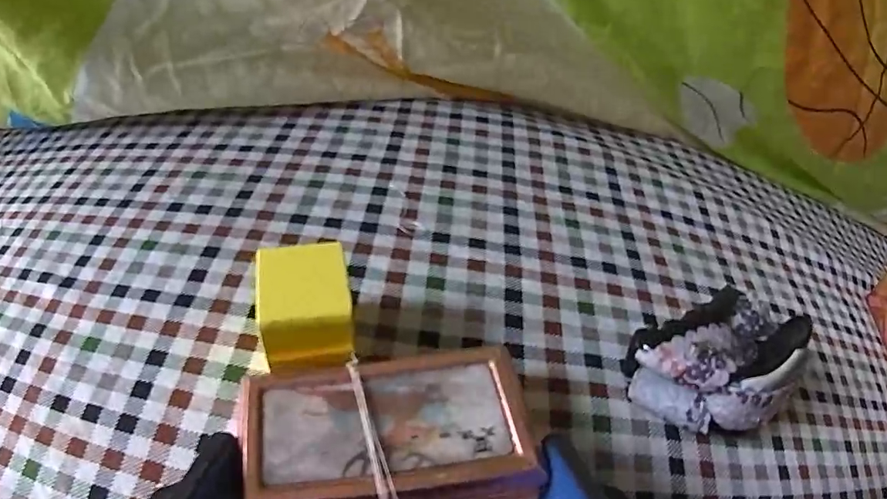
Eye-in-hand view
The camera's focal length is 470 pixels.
With the gripper opened to 6 cm, will the yellow cube @ (305, 318) fit between the fingers? (yes/no) yes
What's the 3D distance the yellow cube @ (305, 318) to the checked cloth @ (31, 360)? Round it. approx. 11 cm
Depth estimate for the checked cloth @ (31, 360), please. Round it. approx. 13 cm
